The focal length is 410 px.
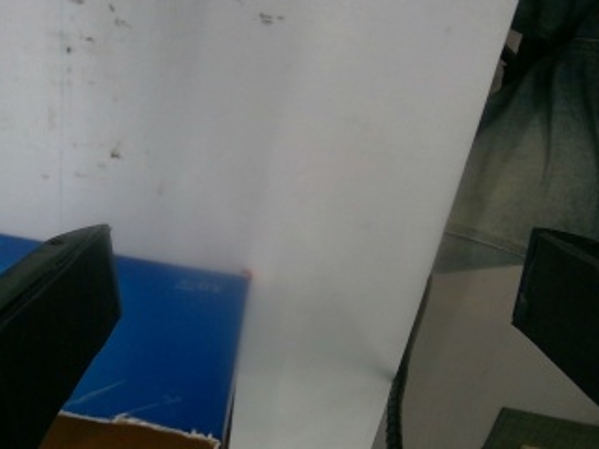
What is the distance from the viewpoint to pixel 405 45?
278 mm

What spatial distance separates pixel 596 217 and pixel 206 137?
14.52 inches

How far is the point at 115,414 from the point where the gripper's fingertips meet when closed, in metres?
0.132

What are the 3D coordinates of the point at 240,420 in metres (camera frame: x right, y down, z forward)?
(-0.054, 0.179, 0.368)

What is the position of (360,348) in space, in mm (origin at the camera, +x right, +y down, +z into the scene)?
(51, 106, 349)

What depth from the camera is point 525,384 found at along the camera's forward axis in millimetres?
1137

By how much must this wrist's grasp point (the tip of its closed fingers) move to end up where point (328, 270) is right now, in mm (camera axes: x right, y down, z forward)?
(20, 29, 212)

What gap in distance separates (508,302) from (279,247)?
3.055 feet

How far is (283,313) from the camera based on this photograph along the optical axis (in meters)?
0.336

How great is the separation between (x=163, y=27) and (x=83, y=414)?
0.776 feet

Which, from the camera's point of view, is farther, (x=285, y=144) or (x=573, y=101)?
(x=573, y=101)

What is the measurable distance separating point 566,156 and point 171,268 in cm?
37.8

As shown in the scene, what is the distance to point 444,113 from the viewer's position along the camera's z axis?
0.960 ft

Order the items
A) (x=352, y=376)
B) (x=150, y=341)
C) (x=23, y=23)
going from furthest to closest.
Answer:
(x=352, y=376) → (x=23, y=23) → (x=150, y=341)

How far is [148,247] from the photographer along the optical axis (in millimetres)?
314

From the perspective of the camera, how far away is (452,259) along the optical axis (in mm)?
446

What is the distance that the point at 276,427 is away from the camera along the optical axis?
37.1 cm

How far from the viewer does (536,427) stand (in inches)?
46.51

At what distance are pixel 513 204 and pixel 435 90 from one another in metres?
0.178

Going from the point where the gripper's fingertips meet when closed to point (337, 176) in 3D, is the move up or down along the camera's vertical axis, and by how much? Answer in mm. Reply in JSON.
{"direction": "up", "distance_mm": 43}

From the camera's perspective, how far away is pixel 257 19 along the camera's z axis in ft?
0.882

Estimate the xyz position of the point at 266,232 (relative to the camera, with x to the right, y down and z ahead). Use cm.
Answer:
(-2.6, 0.6, 31.4)

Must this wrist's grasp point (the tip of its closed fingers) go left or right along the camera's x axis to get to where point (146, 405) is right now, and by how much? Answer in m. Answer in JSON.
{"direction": "left", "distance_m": 0.074}

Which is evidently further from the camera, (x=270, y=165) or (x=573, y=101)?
(x=573, y=101)

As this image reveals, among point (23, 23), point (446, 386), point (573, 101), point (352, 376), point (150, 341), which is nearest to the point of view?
point (150, 341)

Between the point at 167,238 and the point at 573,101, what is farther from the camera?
the point at 573,101

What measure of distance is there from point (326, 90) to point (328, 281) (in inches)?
5.74
